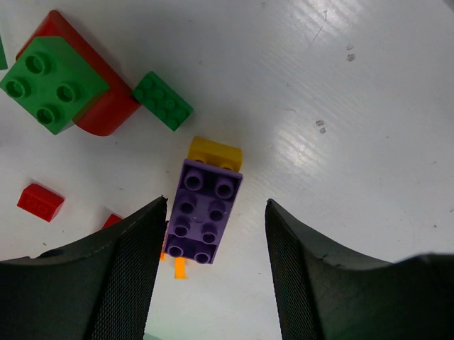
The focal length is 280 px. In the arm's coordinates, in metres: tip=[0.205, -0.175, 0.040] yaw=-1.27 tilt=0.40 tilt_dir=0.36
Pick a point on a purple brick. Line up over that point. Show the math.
Purple brick: at (202, 213)
Where the gripper would land: (214, 204)
Offset right in the image ≈ -0.007 m
Offset up in the image ≈ -0.004 m
Image right, in the arm's axes = (cos(yaw), sin(yaw)) = (cos(-1.27), sin(-1.27)) = (0.296, -0.955)
Image up, in the arm's axes = (-sin(yaw), cos(yaw)) = (0.955, 0.296)
Move = offset right · image right + offset up · image up = -0.007 · (0.296, -0.955) + (-0.004) · (0.955, 0.296) = (-0.006, 0.006) m
New position = tip + move = (0.205, -0.175) + (-0.006, 0.006) = (0.199, -0.169) m
Distance to move = √((-0.006)² + 0.006²) = 0.008 m
Lined up before the move (within 0.02 m)? 0.008 < 0.02, so yes
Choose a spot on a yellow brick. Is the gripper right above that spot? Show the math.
Yellow brick: at (216, 152)
Where the gripper would land: (214, 204)
Offset right in the image ≈ 0.000 m
Offset up in the image ≈ 0.024 m
Image right, in the arm's axes = (cos(yaw), sin(yaw)) = (cos(-1.27), sin(-1.27)) = (0.296, -0.955)
Image up, in the arm's axes = (-sin(yaw), cos(yaw)) = (0.955, 0.296)
Move = offset right · image right + offset up · image up = 0.000 · (0.296, -0.955) + 0.024 · (0.955, 0.296) = (0.023, 0.007) m
New position = tip + move = (0.205, -0.175) + (0.023, 0.007) = (0.228, -0.168) m
Distance to move = √(0.023² + 0.007²) = 0.024 m
Lined up (within 0.02 m)? 0.024 ≥ 0.02, so no
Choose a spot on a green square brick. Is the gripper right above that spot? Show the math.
Green square brick: at (52, 83)
Where the gripper would land: (214, 204)
Offset right in the image ≈ -0.072 m
Offset up in the image ≈ 0.063 m
Image right, in the arm's axes = (cos(yaw), sin(yaw)) = (cos(-1.27), sin(-1.27)) = (0.296, -0.955)
Image up, in the arm's axes = (-sin(yaw), cos(yaw)) = (0.955, 0.296)
Move = offset right · image right + offset up · image up = -0.072 · (0.296, -0.955) + 0.063 · (0.955, 0.296) = (0.039, 0.087) m
New position = tip + move = (0.205, -0.175) + (0.039, 0.087) = (0.244, -0.088) m
Distance to move = √(0.039² + 0.087²) = 0.095 m
Lined up (within 0.02 m)? 0.095 ≥ 0.02, so no
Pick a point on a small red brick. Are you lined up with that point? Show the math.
Small red brick: at (40, 202)
Where the gripper would land: (214, 204)
Offset right in the image ≈ -0.122 m
Offset up in the image ≈ -0.022 m
Image right, in the arm's axes = (cos(yaw), sin(yaw)) = (cos(-1.27), sin(-1.27)) = (0.296, -0.955)
Image up, in the arm's axes = (-sin(yaw), cos(yaw)) = (0.955, 0.296)
Move = offset right · image right + offset up · image up = -0.122 · (0.296, -0.955) + (-0.022) · (0.955, 0.296) = (-0.057, 0.110) m
New position = tip + move = (0.205, -0.175) + (-0.057, 0.110) = (0.148, -0.065) m
Distance to move = √((-0.057)² + 0.110²) = 0.124 m
Lined up (within 0.02 m)? 0.124 ≥ 0.02, so no
